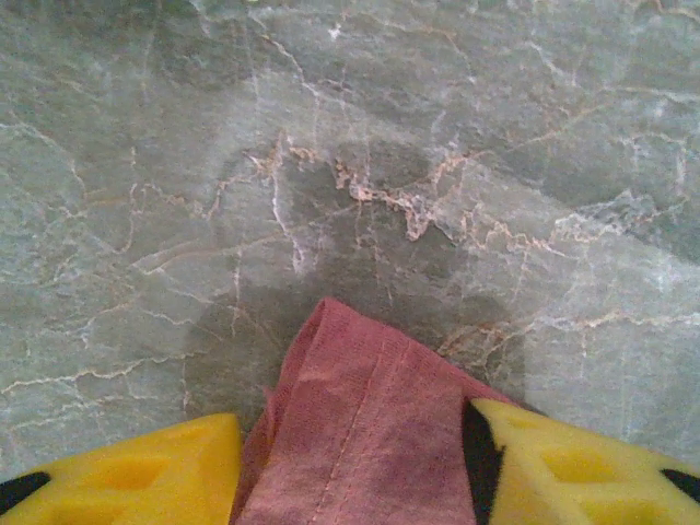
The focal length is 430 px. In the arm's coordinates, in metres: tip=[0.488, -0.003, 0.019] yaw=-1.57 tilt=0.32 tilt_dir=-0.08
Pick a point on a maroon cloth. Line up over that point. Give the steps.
Maroon cloth: pixel (356, 438)
Spot straight below the gripper: (350, 422)
Offset right in the image ≈ 0.002 m
Offset up in the image ≈ -0.003 m
Image right, in the arm's axes = (cos(yaw), sin(yaw)) = (cos(-1.57), sin(-1.57)) = (0.001, -1.000)
Image up, in the arm's axes = (-sin(yaw), cos(yaw)) = (1.000, 0.001)
Move = offset right × image right + offset up × image up = 0.002 × (0.001, -1.000) + (-0.003) × (1.000, 0.001) = (-0.003, -0.002) m
Target = tip + move = (0.488, -0.003) + (-0.003, -0.002) = (0.485, -0.005) m
Distance to move = √((-0.003)² + (-0.002)²) = 0.004 m
Lined up before moving (within 0.02 m)? 0.004 < 0.02, so yes
